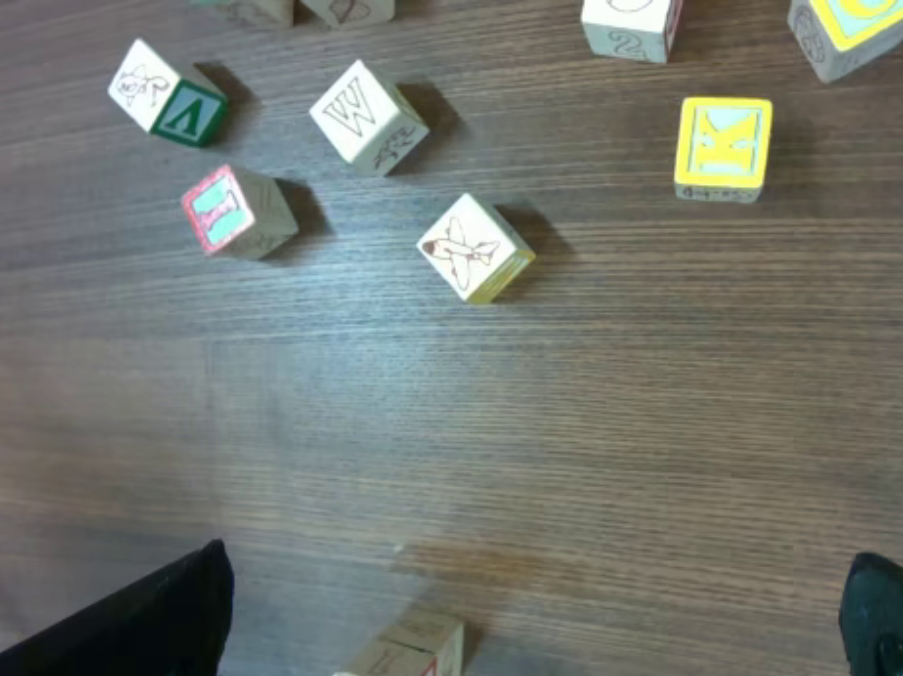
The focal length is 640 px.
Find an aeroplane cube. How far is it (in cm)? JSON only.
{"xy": [172, 98], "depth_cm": 27.9}
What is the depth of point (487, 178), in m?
0.272
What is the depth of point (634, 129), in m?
0.255
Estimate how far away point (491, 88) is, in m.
0.271
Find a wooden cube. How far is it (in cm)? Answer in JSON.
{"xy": [372, 126], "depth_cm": 25.2}
